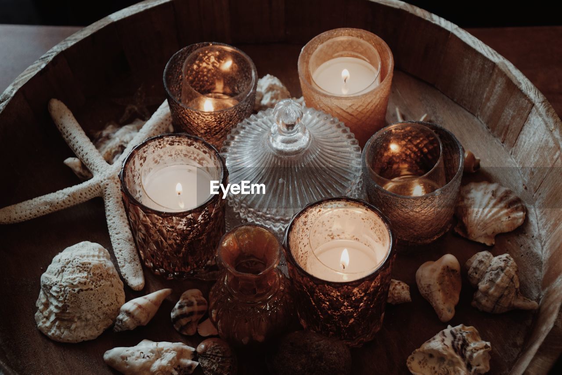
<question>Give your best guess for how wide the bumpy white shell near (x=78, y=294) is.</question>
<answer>The bumpy white shell near (x=78, y=294): about 7.3 cm.</answer>
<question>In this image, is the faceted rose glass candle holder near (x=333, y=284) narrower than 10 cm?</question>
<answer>yes</answer>
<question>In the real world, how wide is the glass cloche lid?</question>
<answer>10.1 cm wide.</answer>
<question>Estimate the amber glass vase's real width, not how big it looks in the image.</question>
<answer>It measures about 5.3 cm.</answer>
